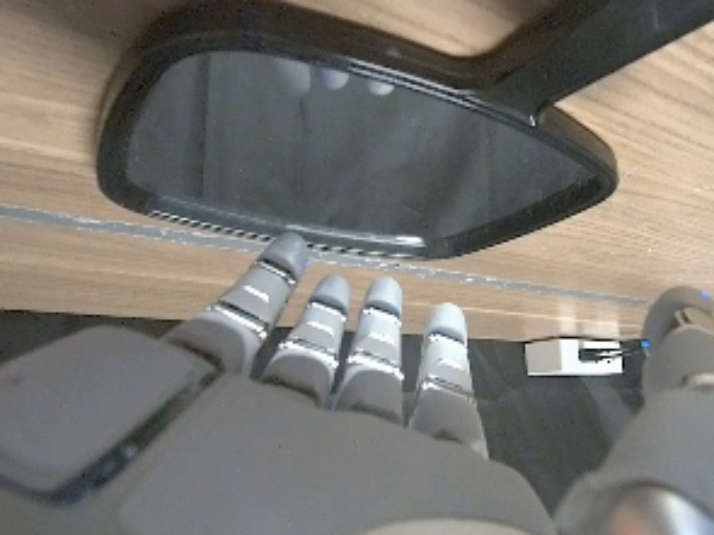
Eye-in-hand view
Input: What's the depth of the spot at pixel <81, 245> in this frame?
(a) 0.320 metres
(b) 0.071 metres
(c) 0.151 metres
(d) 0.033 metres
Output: (a) 0.320 metres
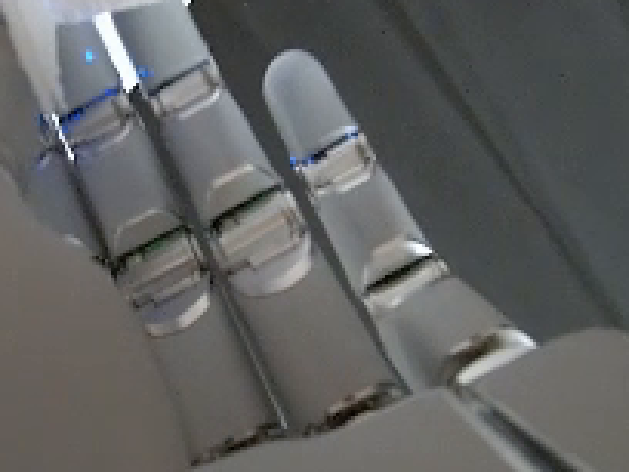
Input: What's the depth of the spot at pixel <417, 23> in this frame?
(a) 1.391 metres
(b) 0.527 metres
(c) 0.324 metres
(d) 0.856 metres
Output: (b) 0.527 metres
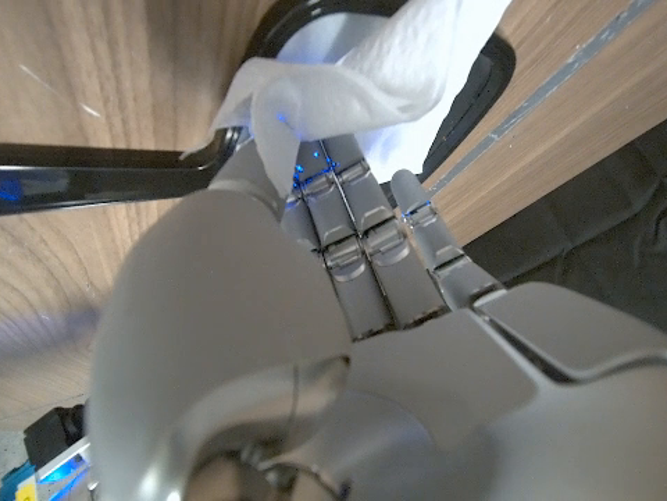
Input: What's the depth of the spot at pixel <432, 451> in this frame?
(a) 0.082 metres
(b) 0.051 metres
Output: (b) 0.051 metres
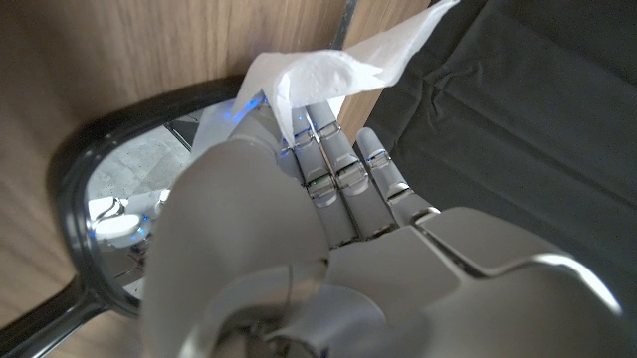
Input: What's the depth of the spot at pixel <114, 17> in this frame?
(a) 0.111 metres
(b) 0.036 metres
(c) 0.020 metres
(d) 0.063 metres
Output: (d) 0.063 metres
